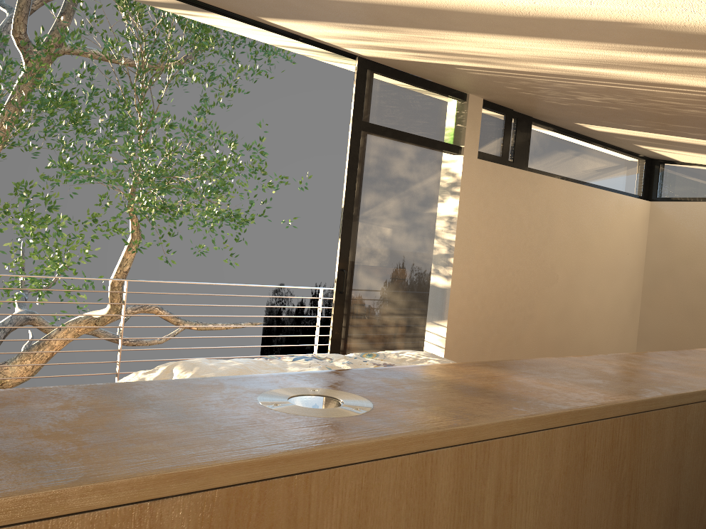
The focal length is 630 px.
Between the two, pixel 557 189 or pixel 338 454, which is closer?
pixel 338 454

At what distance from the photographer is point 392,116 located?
4.56 metres

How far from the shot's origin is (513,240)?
5403 mm

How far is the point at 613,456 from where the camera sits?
2.98ft

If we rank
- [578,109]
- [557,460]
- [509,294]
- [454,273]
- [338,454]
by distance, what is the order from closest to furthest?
[338,454] → [557,460] → [578,109] → [454,273] → [509,294]

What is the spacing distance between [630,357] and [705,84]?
2.24 m

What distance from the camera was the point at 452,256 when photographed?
16.4 ft

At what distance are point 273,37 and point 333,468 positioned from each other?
419 cm

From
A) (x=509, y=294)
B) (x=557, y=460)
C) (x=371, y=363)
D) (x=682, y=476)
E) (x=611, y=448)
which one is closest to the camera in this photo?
(x=557, y=460)

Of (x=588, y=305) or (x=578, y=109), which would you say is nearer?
(x=578, y=109)

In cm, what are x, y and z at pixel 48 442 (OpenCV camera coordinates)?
(-26, 15, 56)

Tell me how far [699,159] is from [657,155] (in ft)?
1.54

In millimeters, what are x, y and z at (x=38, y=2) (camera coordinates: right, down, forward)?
(-6288, -5277, 13075)

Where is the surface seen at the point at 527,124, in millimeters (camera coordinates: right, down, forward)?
(1558, -1246, 5484)

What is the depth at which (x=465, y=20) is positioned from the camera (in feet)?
9.26

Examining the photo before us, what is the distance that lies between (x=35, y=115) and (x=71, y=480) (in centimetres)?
789

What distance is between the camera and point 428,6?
2726mm

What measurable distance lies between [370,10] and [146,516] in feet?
9.49

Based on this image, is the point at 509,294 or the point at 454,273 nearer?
the point at 454,273

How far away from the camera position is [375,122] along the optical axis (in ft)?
14.7

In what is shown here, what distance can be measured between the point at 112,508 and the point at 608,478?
70 cm

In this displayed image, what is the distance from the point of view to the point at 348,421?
0.70 m

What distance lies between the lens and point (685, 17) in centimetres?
213
